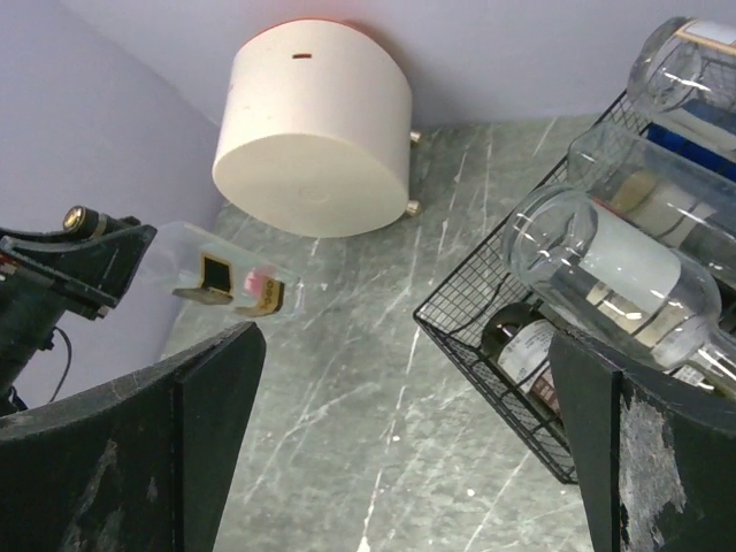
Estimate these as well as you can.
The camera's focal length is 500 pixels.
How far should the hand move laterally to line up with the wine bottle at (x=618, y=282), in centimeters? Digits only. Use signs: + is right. +14.7
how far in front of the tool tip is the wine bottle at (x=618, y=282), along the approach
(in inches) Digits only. 5.9
